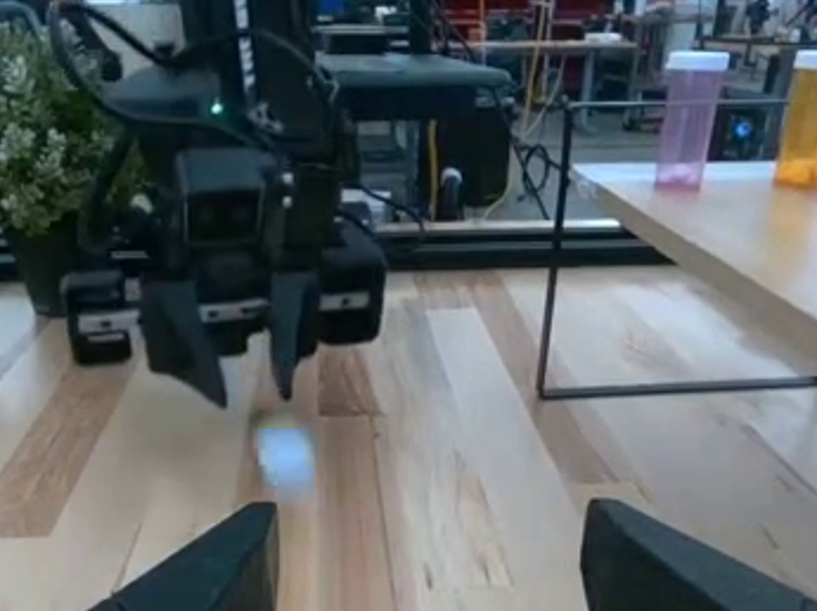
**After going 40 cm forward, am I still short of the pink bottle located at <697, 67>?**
no

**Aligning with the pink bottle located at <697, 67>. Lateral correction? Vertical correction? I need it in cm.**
right: 14.5 cm, then up: 7.7 cm

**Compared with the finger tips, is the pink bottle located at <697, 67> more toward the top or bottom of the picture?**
top

